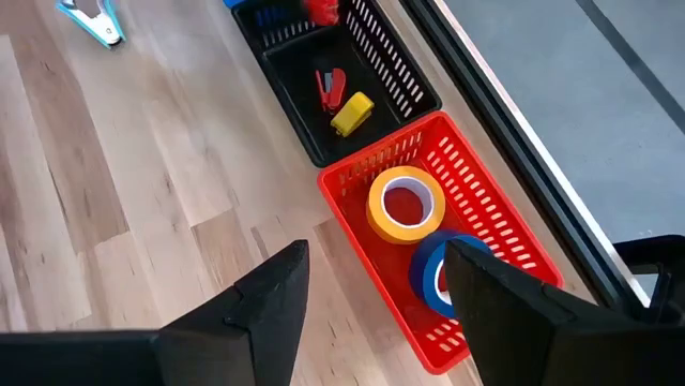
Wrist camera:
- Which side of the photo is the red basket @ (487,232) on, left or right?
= right
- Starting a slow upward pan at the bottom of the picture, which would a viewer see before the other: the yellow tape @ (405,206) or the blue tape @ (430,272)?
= the blue tape
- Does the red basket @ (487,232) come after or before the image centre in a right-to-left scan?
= before
